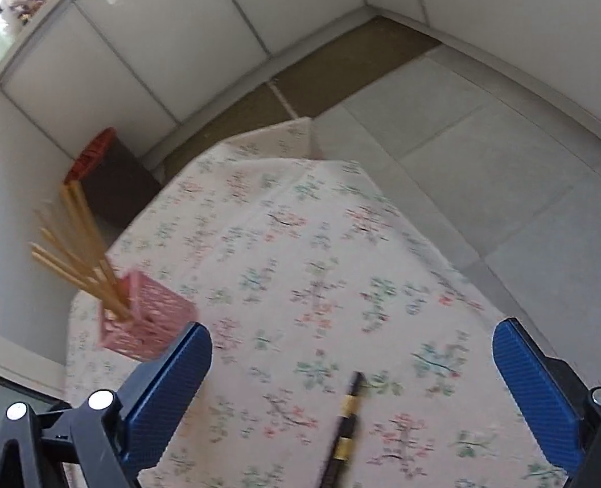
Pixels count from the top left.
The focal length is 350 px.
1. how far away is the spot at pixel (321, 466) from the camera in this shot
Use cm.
26.0 cm
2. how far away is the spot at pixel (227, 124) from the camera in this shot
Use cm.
116.3 cm
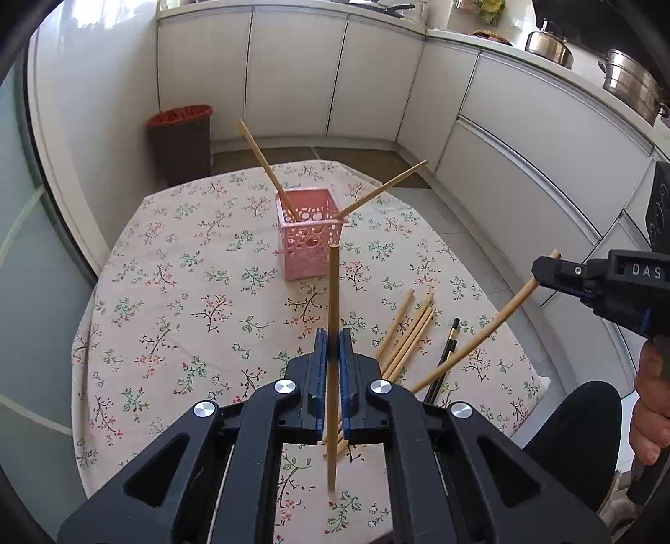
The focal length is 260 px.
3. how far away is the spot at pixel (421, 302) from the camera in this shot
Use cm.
36.2 cm
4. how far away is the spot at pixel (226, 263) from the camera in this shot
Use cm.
35.2 cm
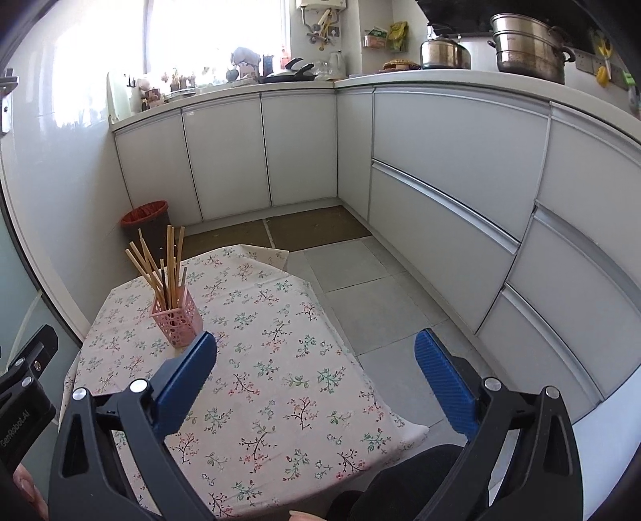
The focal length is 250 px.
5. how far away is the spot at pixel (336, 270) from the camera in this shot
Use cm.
103.7 cm
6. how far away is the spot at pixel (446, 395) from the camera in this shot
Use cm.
7.7 cm
